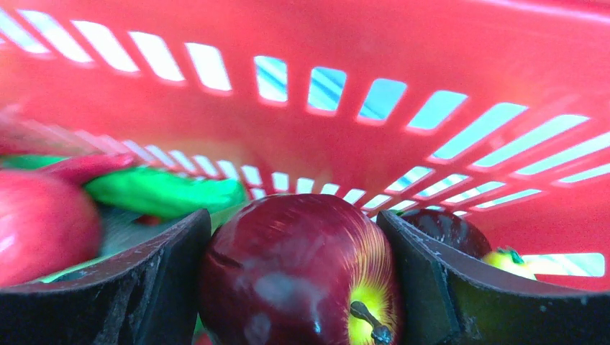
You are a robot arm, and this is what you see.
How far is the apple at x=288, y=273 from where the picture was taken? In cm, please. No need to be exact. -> Roughly 9cm.
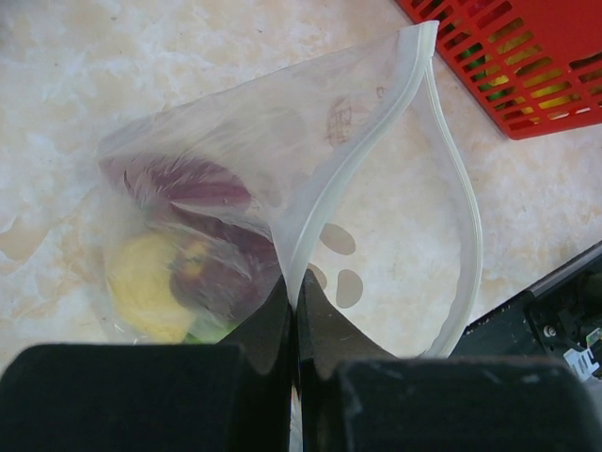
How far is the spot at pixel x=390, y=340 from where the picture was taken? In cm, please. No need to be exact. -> Roughly 41cm.
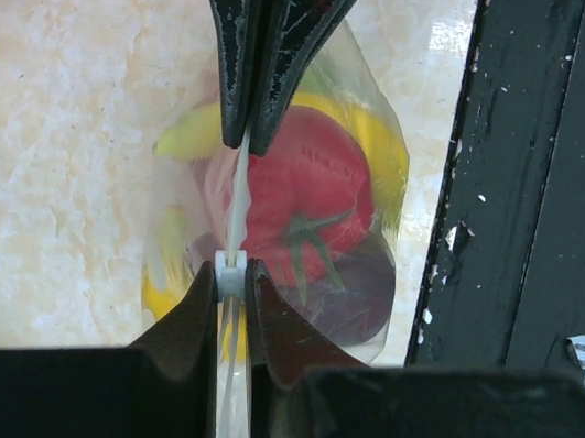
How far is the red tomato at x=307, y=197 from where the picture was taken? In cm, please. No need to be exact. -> Roughly 21cm.
